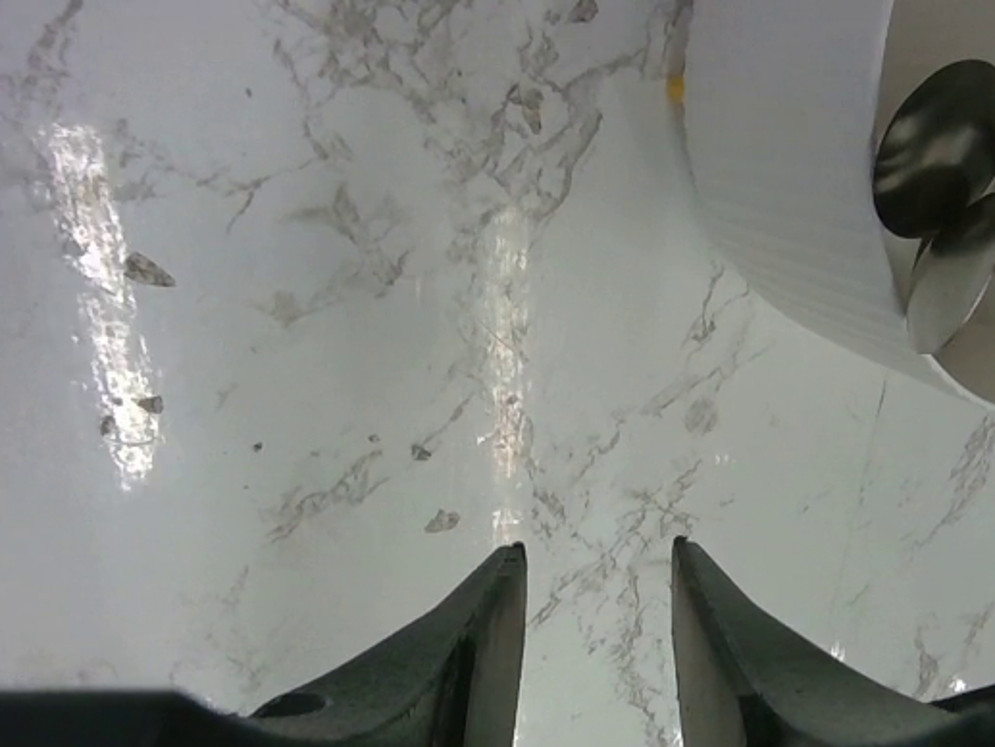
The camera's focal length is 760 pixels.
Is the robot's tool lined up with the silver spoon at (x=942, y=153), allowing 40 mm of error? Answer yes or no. no
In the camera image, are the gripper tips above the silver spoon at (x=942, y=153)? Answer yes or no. No.
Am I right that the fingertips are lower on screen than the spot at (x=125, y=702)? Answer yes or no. No.
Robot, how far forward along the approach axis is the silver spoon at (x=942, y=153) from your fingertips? About 2 in, forward only.
